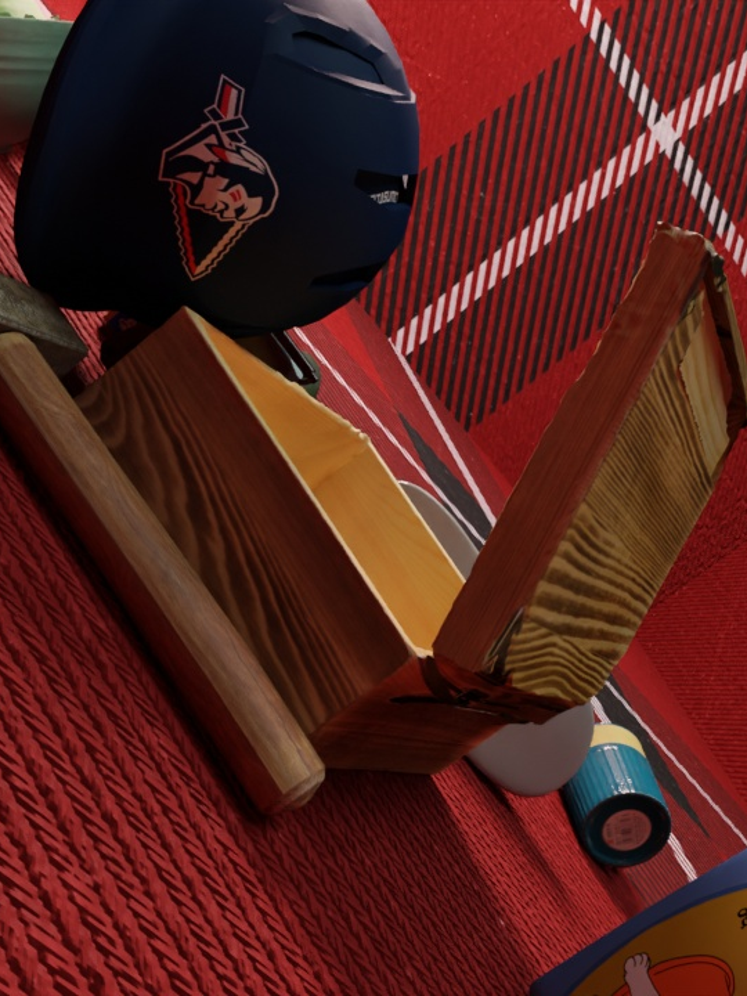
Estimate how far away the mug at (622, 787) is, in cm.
112.8
